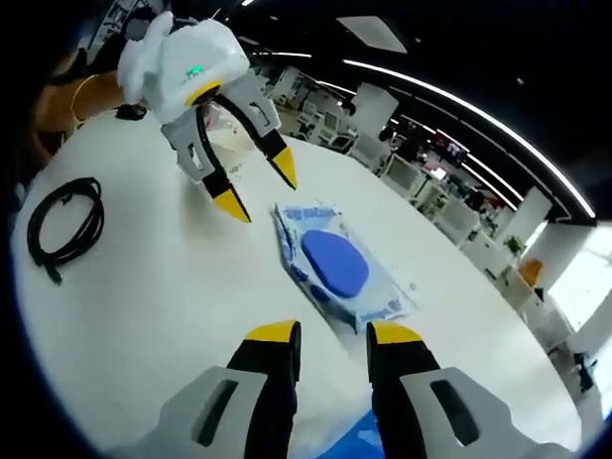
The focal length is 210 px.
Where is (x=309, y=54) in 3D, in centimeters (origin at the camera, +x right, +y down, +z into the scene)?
(-6.1, -457.9, 408.4)

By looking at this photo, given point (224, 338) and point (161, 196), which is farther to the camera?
point (161, 196)

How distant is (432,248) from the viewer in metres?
0.531

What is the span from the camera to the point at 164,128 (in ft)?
0.446

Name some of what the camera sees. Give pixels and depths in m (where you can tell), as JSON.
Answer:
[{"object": "wipes pack", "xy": [335, 264], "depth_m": 0.258}, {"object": "coiled black cable", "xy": [64, 226]}, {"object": "blue-and-white packet", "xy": [345, 446]}]

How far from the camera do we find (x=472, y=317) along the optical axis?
0.322 m

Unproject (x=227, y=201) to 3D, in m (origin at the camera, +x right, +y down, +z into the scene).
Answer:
(-0.078, -0.027, 0.197)

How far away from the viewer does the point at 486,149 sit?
10.443 ft

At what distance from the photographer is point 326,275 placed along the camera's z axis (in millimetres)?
239

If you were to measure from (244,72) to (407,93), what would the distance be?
5.366 metres

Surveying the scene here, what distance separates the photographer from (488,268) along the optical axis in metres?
2.166

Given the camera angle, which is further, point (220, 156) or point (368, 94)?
point (368, 94)

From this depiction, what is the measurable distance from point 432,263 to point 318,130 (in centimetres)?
397.2

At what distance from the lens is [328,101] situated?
4501mm

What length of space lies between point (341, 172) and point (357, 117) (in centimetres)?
469.6

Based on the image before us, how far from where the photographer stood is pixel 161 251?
174 millimetres

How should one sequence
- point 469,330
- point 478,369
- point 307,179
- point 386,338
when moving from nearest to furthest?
point 386,338 → point 478,369 → point 469,330 → point 307,179

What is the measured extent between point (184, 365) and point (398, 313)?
229 millimetres
